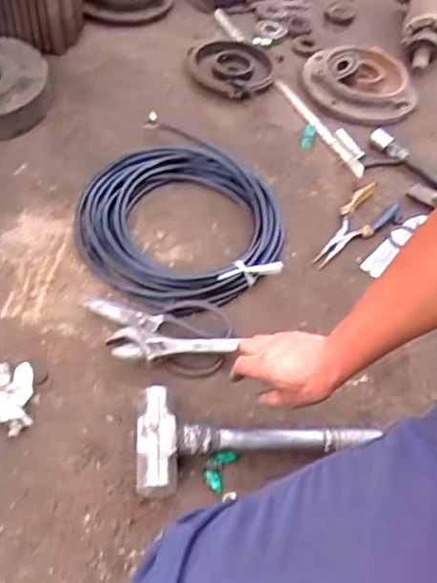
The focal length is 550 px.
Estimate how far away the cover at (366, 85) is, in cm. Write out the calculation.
Edge pixels: (302, 88), (415, 88)
Actual span ≈ 21.3 cm
Apparent span = 415 - 302 = 113 px
Distance from the camera = focal length × actual span / apparent span = 550 × 21.3 / 113 = 103.7 cm
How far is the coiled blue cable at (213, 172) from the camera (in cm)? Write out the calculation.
Edge pixels: (74, 220), (283, 221)
Actual span ≈ 33.3 cm
Apparent span = √((283 - 74)² + (221 - 220)²) = 209 px
Distance from the camera = focal length × actual span / apparent span = 550 × 33.3 / 209 = 87.6 cm
